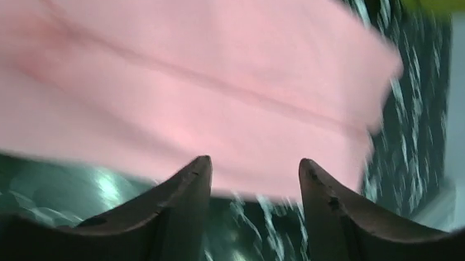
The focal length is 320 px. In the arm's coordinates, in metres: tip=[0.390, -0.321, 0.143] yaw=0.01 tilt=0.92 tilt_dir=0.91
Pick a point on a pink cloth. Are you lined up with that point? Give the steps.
Pink cloth: pixel (155, 46)
Spot straight below the gripper: (151, 125)
Gap right in the picture ≈ 0.005 m
Gap up in the picture ≈ 0.059 m
Picture right, in the arm's axes = (cos(yaw), sin(yaw)) = (cos(0.01), sin(0.01)) = (1.000, 0.010)
Picture up, in the arm's axes = (-sin(yaw), cos(yaw)) = (-0.010, 1.000)
Move = gap right * picture right + gap up * picture up = 0.005 * (1.000, 0.010) + 0.059 * (-0.010, 1.000) = (0.004, 0.059) m
Goal = tip + move = (0.390, -0.321) + (0.004, 0.059) = (0.394, -0.262) m
Length of the move = sqrt(0.004^2 + 0.059^2) = 0.059 m
Lined up (within 0.02 m)? 0.059 >= 0.02, so no
